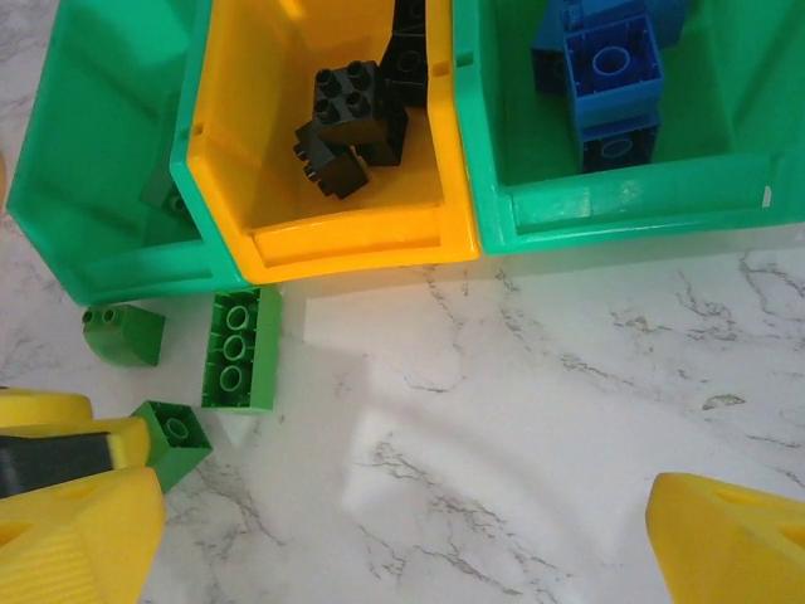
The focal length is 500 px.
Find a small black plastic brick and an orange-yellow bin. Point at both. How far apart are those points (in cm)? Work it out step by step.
Small black plastic brick: pixel (333, 169), depth ≈ 25.4 cm
Orange-yellow bin: pixel (286, 232), depth ≈ 23.0 cm
Difference in the image plane ≈ 4.1 cm
Depth difference = 25.4 − 23.0 = 2.4 cm
Total distance = √(difference in the image plane² + depth difference²) = √(4.1² + 2.4²) = 4.8 cm
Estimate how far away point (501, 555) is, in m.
0.206
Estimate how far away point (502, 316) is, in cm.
23.4
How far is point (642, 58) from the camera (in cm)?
19.0
